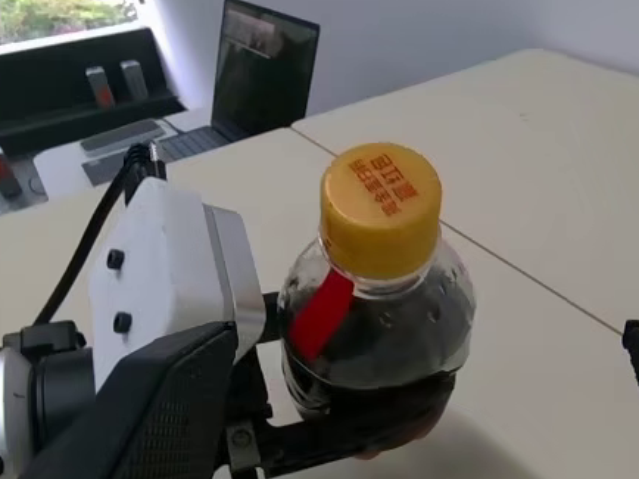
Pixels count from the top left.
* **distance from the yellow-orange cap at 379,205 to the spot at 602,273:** 28.4 cm
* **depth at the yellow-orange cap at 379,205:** 12.4 cm
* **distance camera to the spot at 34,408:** 17.0 cm
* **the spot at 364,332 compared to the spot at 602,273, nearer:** the spot at 364,332
